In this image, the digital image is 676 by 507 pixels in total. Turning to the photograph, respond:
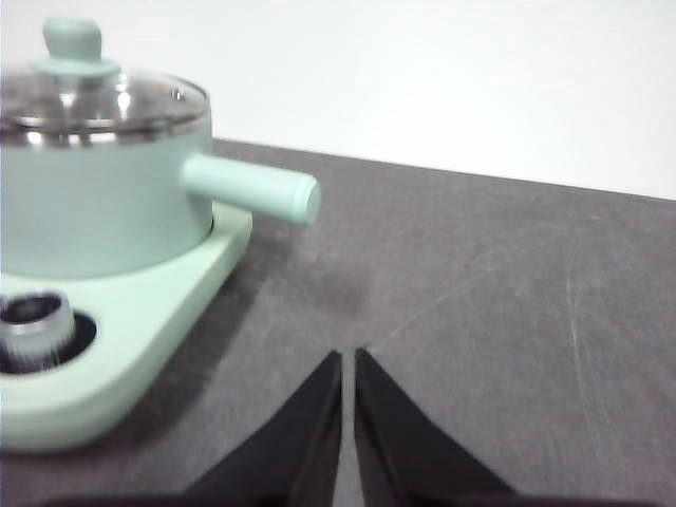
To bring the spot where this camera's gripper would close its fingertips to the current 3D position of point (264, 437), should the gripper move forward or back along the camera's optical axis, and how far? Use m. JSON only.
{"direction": "back", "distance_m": 0.043}

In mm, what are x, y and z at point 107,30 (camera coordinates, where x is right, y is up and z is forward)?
(-348, 324, 696)

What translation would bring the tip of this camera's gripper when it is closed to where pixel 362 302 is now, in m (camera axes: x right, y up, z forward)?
(0.013, -0.012, 0.268)

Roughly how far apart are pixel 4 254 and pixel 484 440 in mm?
301

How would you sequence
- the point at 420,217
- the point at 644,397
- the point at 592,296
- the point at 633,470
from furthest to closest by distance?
the point at 420,217 → the point at 592,296 → the point at 644,397 → the point at 633,470

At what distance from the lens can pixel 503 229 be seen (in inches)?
21.52

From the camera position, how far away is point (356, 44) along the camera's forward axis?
25.93 inches

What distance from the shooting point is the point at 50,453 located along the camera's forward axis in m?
0.25

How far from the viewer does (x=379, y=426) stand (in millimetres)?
83

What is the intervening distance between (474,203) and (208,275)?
1.301 feet

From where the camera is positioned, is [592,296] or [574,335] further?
[592,296]

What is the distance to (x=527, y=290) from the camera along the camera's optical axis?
1.419 ft

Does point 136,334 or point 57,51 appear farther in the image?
point 57,51

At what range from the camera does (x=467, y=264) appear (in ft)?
1.52

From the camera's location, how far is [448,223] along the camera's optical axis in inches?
21.53

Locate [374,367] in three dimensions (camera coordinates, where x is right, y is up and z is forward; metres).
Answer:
(0.006, -0.026, 0.109)

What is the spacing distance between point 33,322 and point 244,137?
55.9cm

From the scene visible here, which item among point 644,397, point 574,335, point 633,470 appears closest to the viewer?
point 633,470

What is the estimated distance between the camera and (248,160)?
2.182 ft

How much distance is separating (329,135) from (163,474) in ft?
1.84

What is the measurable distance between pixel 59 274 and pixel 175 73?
20.41 inches

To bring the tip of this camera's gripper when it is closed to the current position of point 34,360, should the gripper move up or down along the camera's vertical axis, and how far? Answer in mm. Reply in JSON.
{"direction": "down", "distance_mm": 21}

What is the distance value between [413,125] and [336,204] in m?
0.21

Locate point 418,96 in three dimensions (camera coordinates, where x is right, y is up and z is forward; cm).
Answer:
(10.3, 22.0, 67.6)

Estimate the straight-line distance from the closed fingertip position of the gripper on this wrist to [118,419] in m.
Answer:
0.17

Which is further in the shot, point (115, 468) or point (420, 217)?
point (420, 217)

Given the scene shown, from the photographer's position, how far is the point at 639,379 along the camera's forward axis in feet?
1.12
